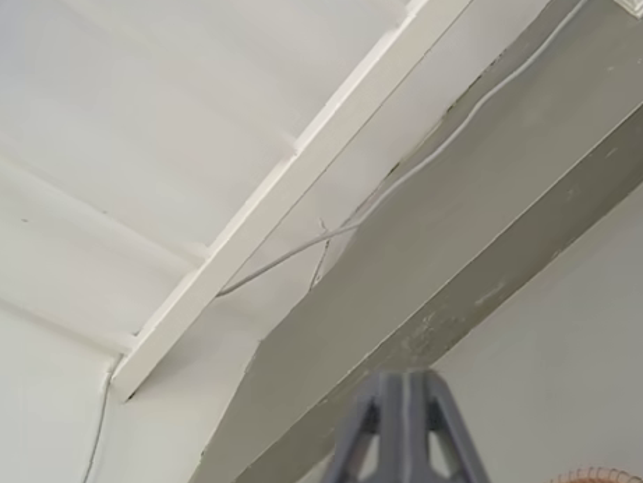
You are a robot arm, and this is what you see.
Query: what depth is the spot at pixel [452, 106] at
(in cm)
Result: 101.5
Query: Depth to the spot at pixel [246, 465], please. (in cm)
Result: 93.8
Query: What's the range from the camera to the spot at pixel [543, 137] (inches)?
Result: 30.2
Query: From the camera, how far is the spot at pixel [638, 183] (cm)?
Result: 69.9
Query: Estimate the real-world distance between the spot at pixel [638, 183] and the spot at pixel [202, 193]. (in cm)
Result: 65.6
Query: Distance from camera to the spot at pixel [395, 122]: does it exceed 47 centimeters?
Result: yes
